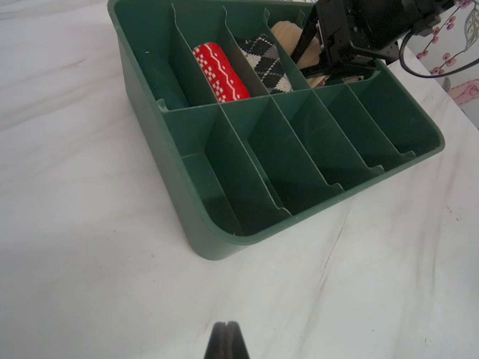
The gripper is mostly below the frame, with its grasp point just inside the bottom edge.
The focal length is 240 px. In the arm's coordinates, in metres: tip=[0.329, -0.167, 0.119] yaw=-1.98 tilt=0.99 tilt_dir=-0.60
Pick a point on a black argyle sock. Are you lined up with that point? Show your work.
Black argyle sock: pixel (265, 64)
Where the gripper would land if it went straight down: (185, 339)
Gap right in the image ≈ 0.061 m
Gap up in the image ≈ 0.252 m
Image right, in the arm's axes = (cos(yaw), sin(yaw)) = (cos(-1.98), sin(-1.98)) = (-0.398, -0.917)
Image up, in the arm's axes = (-sin(yaw), cos(yaw)) = (0.917, -0.398)
Move = gap right × image right + gap up × image up = 0.061 × (-0.398, -0.917) + 0.252 × (0.917, -0.398) = (0.207, -0.156) m
Goal = tip + move = (0.329, -0.167) + (0.207, -0.156) = (0.536, -0.323) m
Distance to move = √(0.207² + (-0.156)²) = 0.259 m
Lined up (within 0.02 m)? 0.259 ≥ 0.02, so no
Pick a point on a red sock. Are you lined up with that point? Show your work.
Red sock: pixel (221, 73)
Where the gripper would land if it went straight down: (185, 339)
Gap right in the image ≈ 0.011 m
Gap up in the image ≈ 0.225 m
Image right, in the arm's axes = (cos(yaw), sin(yaw)) = (cos(-1.98), sin(-1.98)) = (-0.398, -0.917)
Image up, in the arm's axes = (-sin(yaw), cos(yaw)) = (0.917, -0.398)
Move = gap right × image right + gap up × image up = 0.011 × (-0.398, -0.917) + 0.225 × (0.917, -0.398) = (0.202, -0.100) m
Goal = tip + move = (0.329, -0.167) + (0.202, -0.100) = (0.531, -0.267) m
Distance to move = √(0.202² + (-0.100)²) = 0.225 m
Lined up (within 0.02 m)? 0.225 ≥ 0.02, so no
